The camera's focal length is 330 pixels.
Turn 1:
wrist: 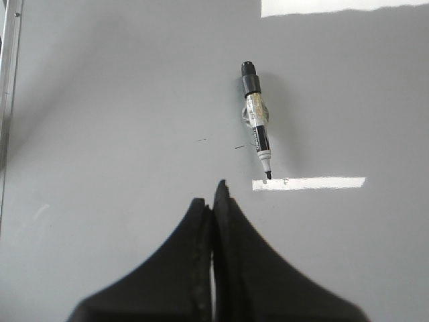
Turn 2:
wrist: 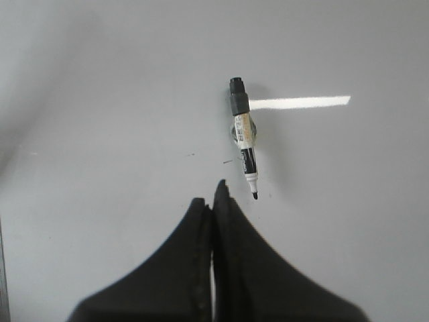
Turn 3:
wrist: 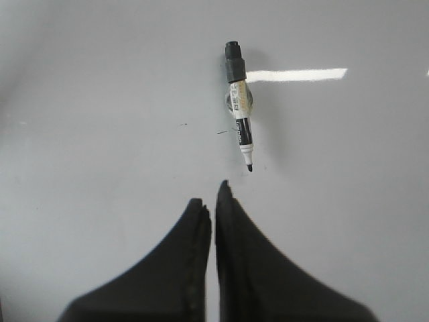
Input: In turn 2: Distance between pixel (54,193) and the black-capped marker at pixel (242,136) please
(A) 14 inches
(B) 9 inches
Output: (B) 9 inches
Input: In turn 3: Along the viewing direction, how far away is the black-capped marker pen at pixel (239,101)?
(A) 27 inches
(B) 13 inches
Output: (B) 13 inches
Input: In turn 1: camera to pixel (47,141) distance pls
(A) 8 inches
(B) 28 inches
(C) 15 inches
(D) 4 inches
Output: (C) 15 inches
